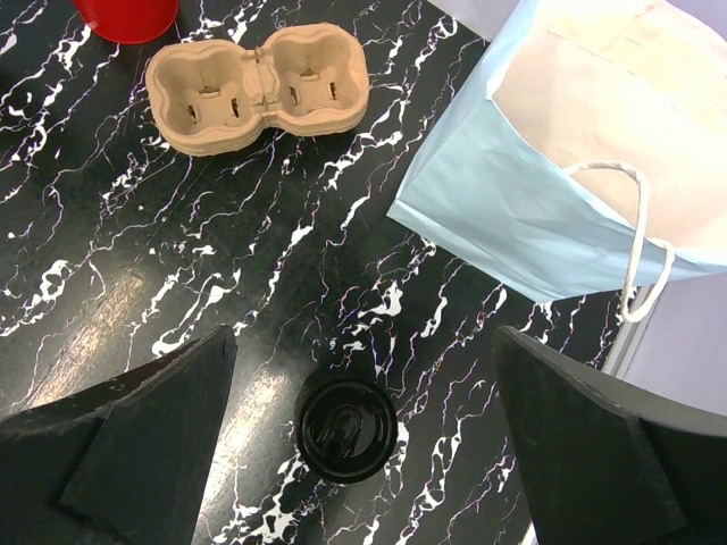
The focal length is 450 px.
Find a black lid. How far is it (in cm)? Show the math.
Position in the image: (347, 419)
Endpoints: (347, 378), (347, 481)
Size in pixels = 481 - 378 = 103 px
True size ≈ 8.6 cm
Depth = focal length × true size / size in pixels = 450 × 8.6 / 103 = 37.6 cm
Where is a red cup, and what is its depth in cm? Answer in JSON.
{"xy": [125, 22], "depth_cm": 46.3}
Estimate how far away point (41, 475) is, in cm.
6.1
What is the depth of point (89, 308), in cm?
44.8
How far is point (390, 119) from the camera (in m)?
0.529
